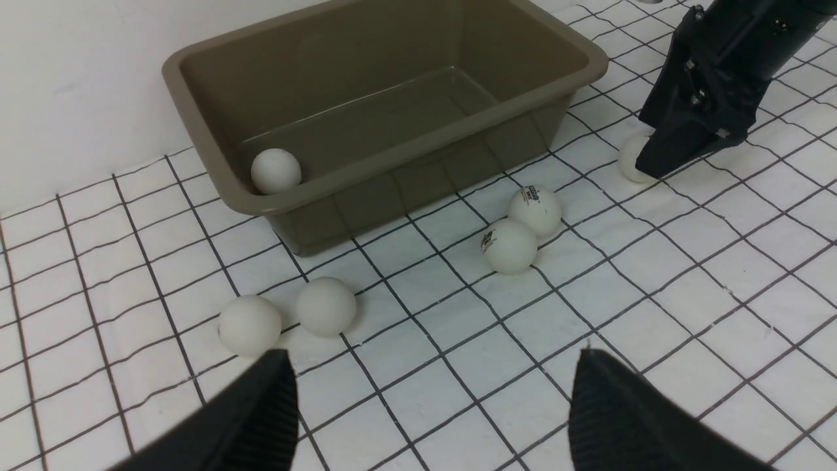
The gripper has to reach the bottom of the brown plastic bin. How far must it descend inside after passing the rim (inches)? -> 3 in
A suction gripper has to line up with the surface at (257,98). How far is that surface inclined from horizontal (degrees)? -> 81 deg
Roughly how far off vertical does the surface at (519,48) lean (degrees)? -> 10 deg
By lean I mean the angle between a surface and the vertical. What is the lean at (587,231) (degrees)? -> 90 deg
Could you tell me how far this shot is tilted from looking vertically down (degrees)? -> 42 deg
